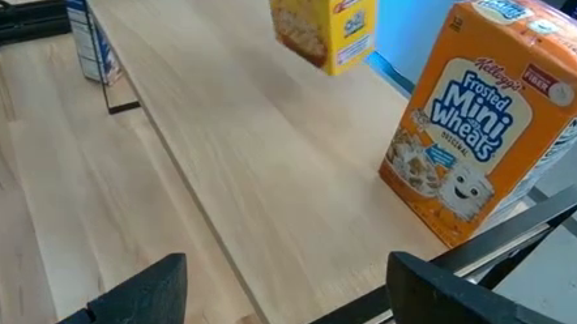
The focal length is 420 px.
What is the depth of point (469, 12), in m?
0.194
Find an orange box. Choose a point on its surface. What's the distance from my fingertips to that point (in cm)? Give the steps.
Where the fingertips would meet: at (292, 268), depth ≈ 10.9 cm
Orange box: at (526, 73), depth ≈ 18.1 cm
Forward = object depth - fingertip depth = 18.1 - 10.9 = 7.2 cm
Right of the fingertips ≈ 10.9 cm
Down from the fingertips ≈ -7.1 cm
Straight-line distance = √(forward² + right² + down²) = √(7.2² + 10.9² + (-7.1)²) = 14.9 cm
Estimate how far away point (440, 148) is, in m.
0.234
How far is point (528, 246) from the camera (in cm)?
26.6
